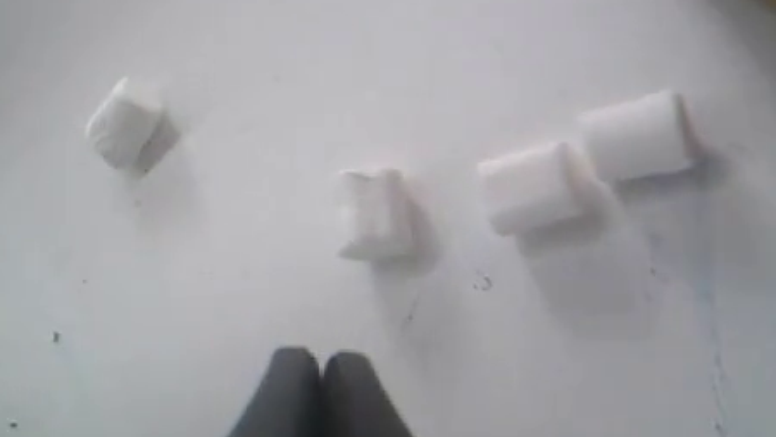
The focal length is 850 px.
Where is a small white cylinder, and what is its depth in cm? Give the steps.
Position in the image: (637, 139)
Opposite edges: (627, 102), (647, 176)
Apparent size = √((647 - 627)² + (176 - 102)²) = 77 px
Real size ≈ 2.1 cm
Distance = focal length · real size / apparent size = 850 · 2.1 / 77 = 23.2 cm
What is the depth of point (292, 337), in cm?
28.4
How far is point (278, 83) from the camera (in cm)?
31.2
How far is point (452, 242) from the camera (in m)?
0.267
